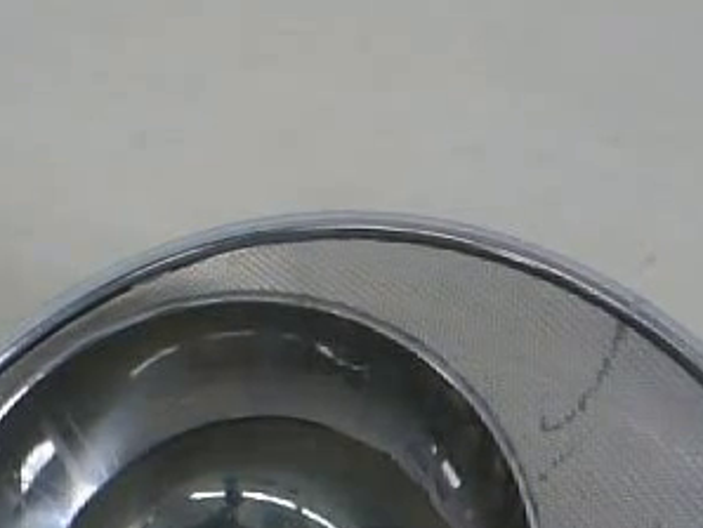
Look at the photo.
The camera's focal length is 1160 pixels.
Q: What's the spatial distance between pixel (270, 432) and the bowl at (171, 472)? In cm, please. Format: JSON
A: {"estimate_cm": 2.7}
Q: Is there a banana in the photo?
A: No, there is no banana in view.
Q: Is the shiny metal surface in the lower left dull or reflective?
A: Reflective, with bright highlights
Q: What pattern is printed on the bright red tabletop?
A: The surface is plain pale grey, not red.
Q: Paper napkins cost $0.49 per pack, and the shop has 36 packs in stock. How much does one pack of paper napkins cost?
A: One pack of paper napkins costs $0.49.
